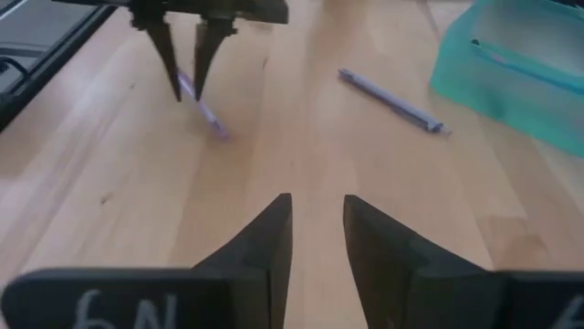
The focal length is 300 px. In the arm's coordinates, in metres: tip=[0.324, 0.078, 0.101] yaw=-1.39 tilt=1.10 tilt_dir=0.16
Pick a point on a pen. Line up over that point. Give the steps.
Pen: pixel (406, 110)
Going straight down, the gripper lands at: (300, 309)
Gap right in the picture ≈ 0.114 m
Gap up in the picture ≈ 0.195 m
Picture right, in the arm's axes = (cos(yaw), sin(yaw)) = (cos(-1.39), sin(-1.39)) = (0.180, -0.984)
Picture up, in the arm's axes = (-sin(yaw), cos(yaw)) = (0.984, 0.180)
Move = gap right × picture right + gap up × picture up = 0.114 × (0.180, -0.984) + 0.195 × (0.984, 0.180) = (0.212, -0.077) m
New position = tip + move = (0.324, 0.078) + (0.212, -0.077) = (0.536, 0.001) m
Length of the move = √(0.212² + (-0.077)²) = 0.226 m
Lined up before moving (within 0.02 m)? 0.226 ≥ 0.02, so no
